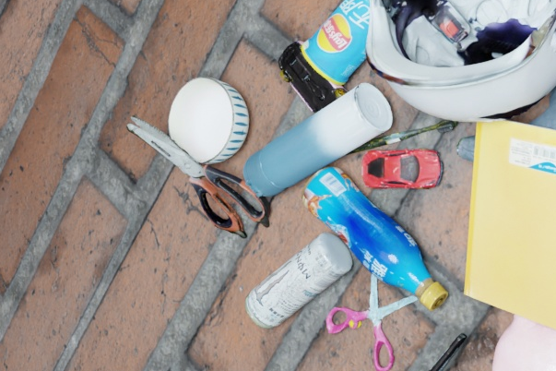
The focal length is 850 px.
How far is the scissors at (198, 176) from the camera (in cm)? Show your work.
Opposite edges: (127, 128), (268, 224)
Actual size across the view ≈ 22.6 cm
Size in pixels = √((268 − 127)² + (224 − 128)²) = 171 px
Depth = focal length × actual size / size in pixels = 850 × 22.6 / 171 = 112.3 cm
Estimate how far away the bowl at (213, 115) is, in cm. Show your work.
Opposite edges: (208, 77), (208, 164)
Actual size across the view ≈ 11.7 cm
Size in pixels = 164 − 77 = 87 px
Depth = focal length × actual size / size in pixels = 850 × 11.7 / 87 = 114.3 cm
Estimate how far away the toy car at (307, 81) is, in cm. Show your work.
Opposite edges: (282, 51), (332, 101)
Actual size across the view ≈ 9.1 cm
Size in pixels = √((332 − 282)² + (101 − 51)²) = 71 px
Depth = focal length × actual size / size in pixels = 850 × 9.1 / 71 = 108.9 cm
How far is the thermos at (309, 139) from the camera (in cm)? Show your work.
Opposite edges: (249, 187), (386, 99)
Actual size across the view ≈ 20.2 cm
Size in pixels = √((386 − 249)² + (187 − 99)²) = 163 px
Depth = focal length × actual size / size in pixels = 850 × 20.2 / 163 = 105.3 cm
